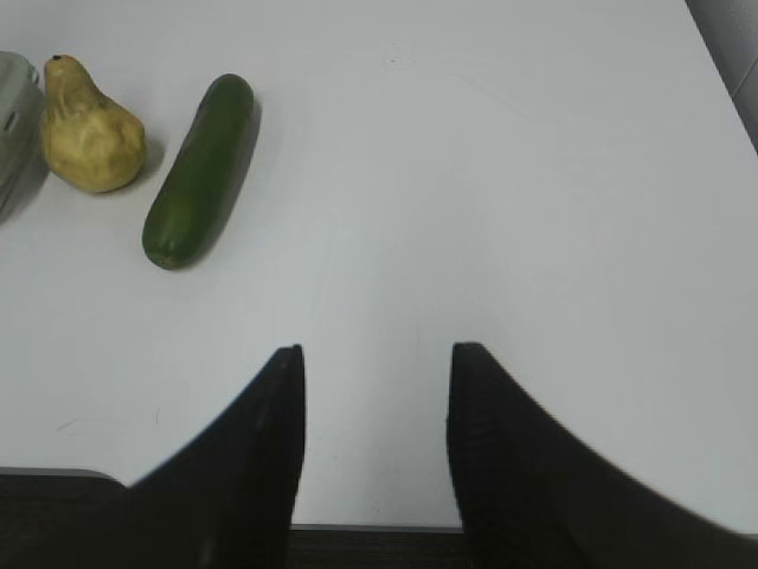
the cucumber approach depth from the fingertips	29.0 cm.
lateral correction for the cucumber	Left.
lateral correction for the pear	Left.
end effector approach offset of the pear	29.7 cm.
